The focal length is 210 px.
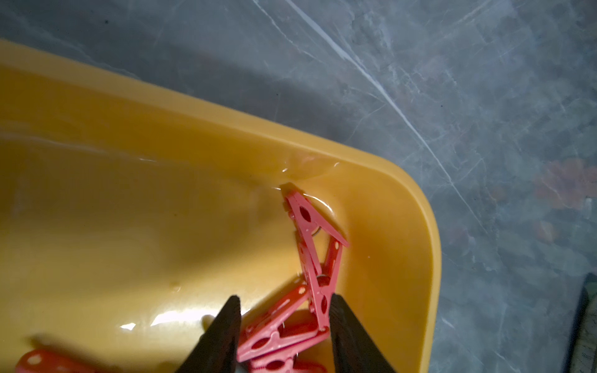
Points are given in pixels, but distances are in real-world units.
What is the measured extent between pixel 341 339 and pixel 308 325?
6.7 cm

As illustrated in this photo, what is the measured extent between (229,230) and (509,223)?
30.7cm

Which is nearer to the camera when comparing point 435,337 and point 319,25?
point 319,25

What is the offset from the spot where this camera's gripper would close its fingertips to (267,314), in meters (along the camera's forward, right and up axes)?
(0.040, -0.014, -0.026)

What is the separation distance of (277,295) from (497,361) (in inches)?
11.08

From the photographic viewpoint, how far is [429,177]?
19.2cm

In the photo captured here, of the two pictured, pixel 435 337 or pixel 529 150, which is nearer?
pixel 435 337

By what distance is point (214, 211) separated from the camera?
12.7cm

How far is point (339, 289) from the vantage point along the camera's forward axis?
0.479ft

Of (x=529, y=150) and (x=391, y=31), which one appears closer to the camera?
(x=391, y=31)

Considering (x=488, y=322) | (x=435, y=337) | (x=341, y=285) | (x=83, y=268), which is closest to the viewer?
(x=83, y=268)

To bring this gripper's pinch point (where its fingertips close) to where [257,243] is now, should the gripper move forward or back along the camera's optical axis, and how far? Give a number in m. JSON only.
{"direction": "forward", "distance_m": 0.041}

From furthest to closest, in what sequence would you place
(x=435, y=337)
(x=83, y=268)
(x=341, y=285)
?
(x=435, y=337) > (x=341, y=285) > (x=83, y=268)

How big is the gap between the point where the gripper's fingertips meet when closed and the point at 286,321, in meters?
0.06

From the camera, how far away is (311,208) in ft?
0.45

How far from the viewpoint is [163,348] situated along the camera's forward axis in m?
0.12

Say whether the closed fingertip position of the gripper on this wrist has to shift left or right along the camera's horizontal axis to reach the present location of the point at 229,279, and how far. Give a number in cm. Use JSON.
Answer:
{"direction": "left", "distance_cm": 3.8}

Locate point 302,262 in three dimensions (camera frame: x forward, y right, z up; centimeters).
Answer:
(14.4, 0.9, -4.8)

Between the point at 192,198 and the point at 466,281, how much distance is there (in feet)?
0.88

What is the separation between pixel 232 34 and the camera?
0.13 metres

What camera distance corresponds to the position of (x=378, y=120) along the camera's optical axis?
172 mm

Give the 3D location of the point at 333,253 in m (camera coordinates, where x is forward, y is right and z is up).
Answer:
(0.146, 0.031, -0.043)

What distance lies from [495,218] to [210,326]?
295 millimetres

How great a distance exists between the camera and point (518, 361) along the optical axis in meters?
0.25

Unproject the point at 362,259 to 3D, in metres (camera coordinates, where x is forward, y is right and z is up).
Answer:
(0.136, 0.048, -0.044)

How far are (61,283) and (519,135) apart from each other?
41.4cm

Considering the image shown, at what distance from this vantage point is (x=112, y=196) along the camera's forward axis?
11.0 centimetres
